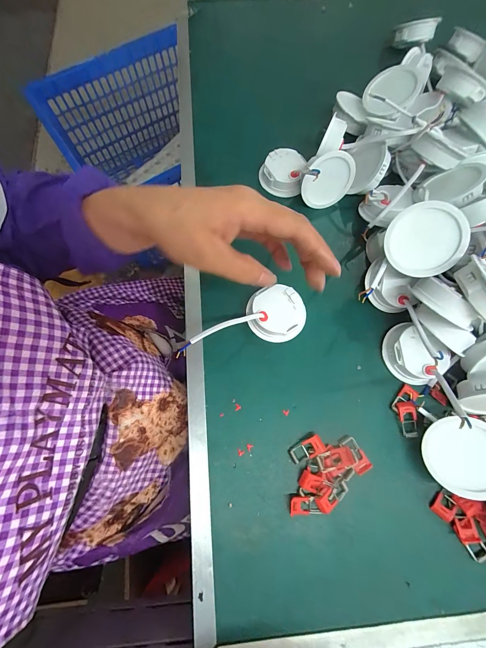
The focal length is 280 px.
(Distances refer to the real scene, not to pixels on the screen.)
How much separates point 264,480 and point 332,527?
0.079 metres

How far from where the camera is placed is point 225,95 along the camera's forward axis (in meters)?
0.749

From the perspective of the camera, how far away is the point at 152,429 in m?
0.318

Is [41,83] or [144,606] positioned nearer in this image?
[144,606]

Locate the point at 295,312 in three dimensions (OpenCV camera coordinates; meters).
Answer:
(0.061, -0.013, 0.325)

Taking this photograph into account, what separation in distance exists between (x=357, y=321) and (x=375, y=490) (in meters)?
0.186

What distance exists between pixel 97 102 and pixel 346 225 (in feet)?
3.988

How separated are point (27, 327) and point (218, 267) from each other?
0.462 ft

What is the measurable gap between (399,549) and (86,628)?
36.6 cm

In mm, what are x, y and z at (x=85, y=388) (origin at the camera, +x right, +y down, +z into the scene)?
(-128, 52, 226)

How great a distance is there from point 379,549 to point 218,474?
17.3cm

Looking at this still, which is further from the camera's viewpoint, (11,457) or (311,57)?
(311,57)

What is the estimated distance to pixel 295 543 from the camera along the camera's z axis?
276 mm

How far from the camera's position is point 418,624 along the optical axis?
255 millimetres

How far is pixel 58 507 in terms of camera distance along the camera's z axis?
196mm

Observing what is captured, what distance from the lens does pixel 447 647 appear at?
0.830 feet

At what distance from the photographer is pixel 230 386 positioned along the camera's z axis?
0.319 m

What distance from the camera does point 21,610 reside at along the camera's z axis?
17.9 cm

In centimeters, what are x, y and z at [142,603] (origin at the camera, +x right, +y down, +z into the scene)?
(-13.1, 36.2, 36.0)

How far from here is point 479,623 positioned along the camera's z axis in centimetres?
25.4

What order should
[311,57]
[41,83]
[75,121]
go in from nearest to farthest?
1. [311,57]
2. [41,83]
3. [75,121]

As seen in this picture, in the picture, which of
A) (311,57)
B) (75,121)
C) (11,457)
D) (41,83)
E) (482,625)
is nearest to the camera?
(11,457)

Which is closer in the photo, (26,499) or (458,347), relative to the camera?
(26,499)
